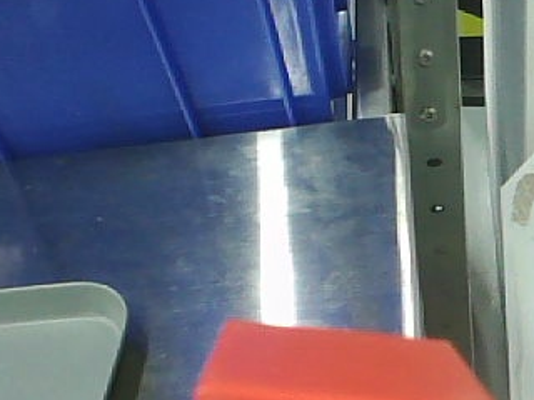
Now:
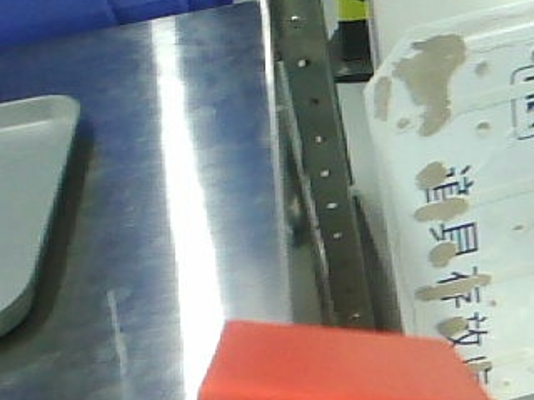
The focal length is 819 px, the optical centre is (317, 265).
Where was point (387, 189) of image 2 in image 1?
[516, 303]
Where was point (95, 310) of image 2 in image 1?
out of view
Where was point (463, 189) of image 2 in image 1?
out of view
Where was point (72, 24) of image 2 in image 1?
[138, 128]
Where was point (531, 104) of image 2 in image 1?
out of view
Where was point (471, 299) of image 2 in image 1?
out of view
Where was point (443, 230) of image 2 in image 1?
out of view
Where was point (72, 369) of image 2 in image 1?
out of view
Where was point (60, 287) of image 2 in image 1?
out of view
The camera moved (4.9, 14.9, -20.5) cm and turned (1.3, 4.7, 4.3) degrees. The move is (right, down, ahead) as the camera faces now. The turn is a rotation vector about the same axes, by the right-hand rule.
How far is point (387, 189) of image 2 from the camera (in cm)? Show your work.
Match in image 1: (516, 303)
Lens distortion: small
Without the rotation = (516, 303) rotated by (-1.3, -4.7, -4.3) degrees = (449, 309)
Shift in y = 309 − 189 = 120 px
Pixels from centre = 309 − 265 = 44 px
Depth = (focal length × move down − pixels from centre × move ahead) ÷ shift = (819 × 14.9 − 44 × (-20.5)) ÷ 120 = (12203.1 − (-902)) ÷ 120 = 13105.1 ÷ 120 = 109.2 cm
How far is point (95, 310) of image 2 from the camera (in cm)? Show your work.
Match in image 1: out of view, so can't triangulate
Depth ≈ 44.6 cm
